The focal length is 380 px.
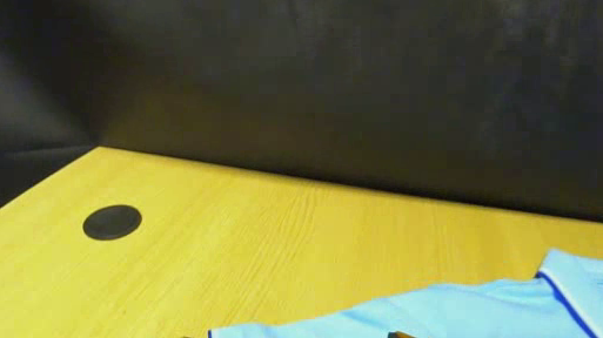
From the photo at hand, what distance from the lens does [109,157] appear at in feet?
1.29

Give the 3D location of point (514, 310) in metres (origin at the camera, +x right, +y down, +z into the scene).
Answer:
(0.139, 0.102, 0.199)

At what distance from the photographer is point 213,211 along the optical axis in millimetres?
311

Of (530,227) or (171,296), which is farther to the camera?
(530,227)

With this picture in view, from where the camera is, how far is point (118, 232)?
0.906 ft

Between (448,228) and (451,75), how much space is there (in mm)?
143

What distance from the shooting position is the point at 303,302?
0.731 ft

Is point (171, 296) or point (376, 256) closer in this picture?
point (171, 296)

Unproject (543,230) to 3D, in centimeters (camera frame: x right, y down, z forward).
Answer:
(22.6, 6.2, 29.3)

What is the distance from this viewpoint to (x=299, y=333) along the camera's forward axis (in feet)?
0.65

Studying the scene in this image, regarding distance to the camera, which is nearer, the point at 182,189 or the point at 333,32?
the point at 333,32

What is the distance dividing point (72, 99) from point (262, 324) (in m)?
0.34

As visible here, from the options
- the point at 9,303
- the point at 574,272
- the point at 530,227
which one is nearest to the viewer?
the point at 9,303

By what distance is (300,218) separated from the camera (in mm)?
306

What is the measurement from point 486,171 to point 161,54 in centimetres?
32.1

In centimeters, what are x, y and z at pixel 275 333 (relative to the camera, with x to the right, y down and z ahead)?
(-1.5, 10.7, 19.6)

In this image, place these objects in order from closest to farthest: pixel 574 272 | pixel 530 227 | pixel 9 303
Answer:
pixel 9 303 → pixel 574 272 → pixel 530 227

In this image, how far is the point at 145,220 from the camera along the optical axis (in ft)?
0.97

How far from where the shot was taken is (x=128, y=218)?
0.29 meters

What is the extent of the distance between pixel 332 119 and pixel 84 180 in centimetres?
26.4

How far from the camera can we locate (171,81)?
32.7 centimetres

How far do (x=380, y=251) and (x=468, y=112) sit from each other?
0.15 metres

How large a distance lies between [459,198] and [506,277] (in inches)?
4.61
